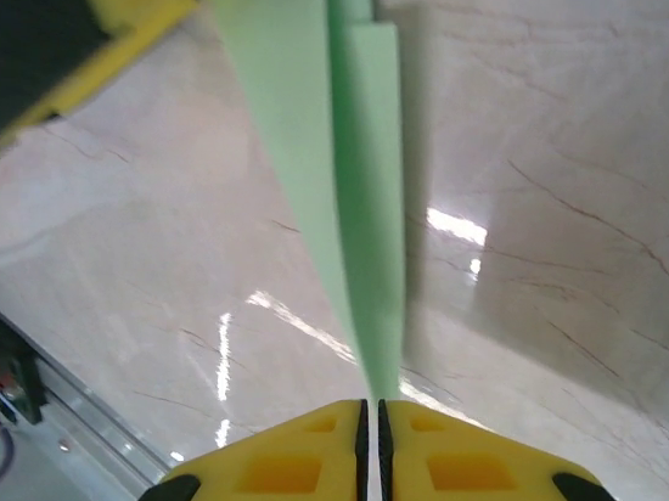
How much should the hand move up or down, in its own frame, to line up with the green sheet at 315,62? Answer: 6.2cm up
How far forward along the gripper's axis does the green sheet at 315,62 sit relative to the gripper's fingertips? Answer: 4.3cm
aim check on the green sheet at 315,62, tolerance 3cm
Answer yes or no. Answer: No
